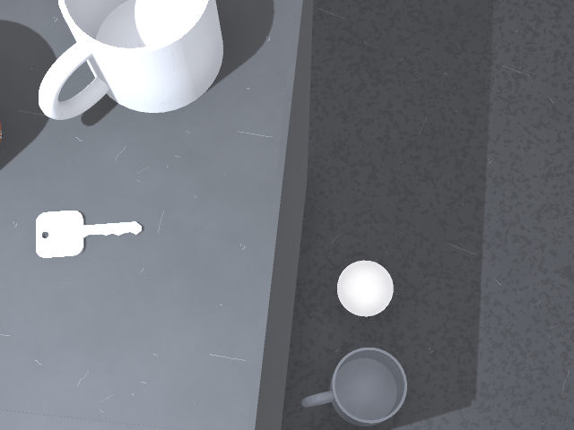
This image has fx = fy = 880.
<question>What's the camera's distance to the ball at (365, 288) (centimeters)? Number only.</question>
<answer>104.0</answer>
<question>quick q: the key at (72, 233) under 90 centimetres from the cam? (yes/no)</question>
<answer>yes</answer>
<question>How far back from the lens is the mug at (141, 70) (centimeters)? Number only.</question>
<answer>45.2</answer>
